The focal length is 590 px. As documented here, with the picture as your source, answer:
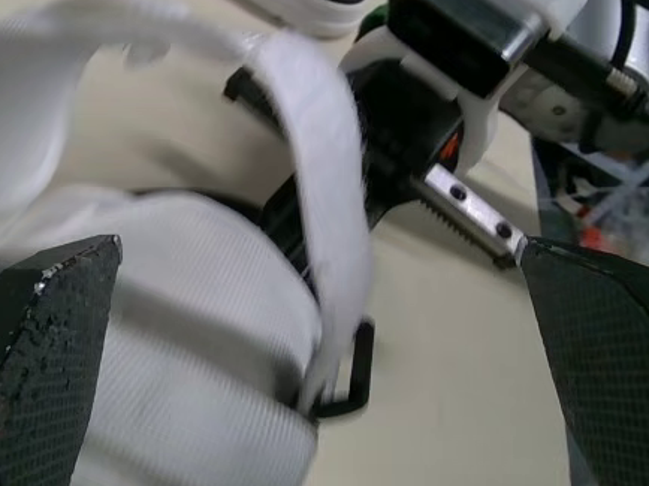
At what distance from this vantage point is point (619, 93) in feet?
0.588

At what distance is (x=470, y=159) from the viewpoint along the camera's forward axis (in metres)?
0.229

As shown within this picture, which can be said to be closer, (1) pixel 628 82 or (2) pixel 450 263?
(1) pixel 628 82

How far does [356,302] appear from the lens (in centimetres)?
13.7

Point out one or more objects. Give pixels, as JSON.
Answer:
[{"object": "strap", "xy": [320, 151]}]

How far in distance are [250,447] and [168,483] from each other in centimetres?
1.6

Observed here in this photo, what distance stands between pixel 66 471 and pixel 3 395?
2.3cm

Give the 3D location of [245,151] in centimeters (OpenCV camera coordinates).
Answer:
(-3.6, -4.1, 26.5)

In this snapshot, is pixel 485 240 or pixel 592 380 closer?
pixel 592 380

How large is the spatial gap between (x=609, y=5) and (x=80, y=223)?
0.704 feet

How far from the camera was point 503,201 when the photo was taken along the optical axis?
353mm

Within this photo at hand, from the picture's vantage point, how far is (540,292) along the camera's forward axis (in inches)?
3.84

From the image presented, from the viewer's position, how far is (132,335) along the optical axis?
115mm

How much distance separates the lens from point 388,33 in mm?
206

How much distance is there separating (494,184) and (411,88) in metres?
0.172

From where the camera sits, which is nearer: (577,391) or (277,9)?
(577,391)

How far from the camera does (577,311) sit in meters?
0.087

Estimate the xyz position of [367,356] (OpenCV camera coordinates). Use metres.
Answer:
(0.010, 0.029, 0.155)
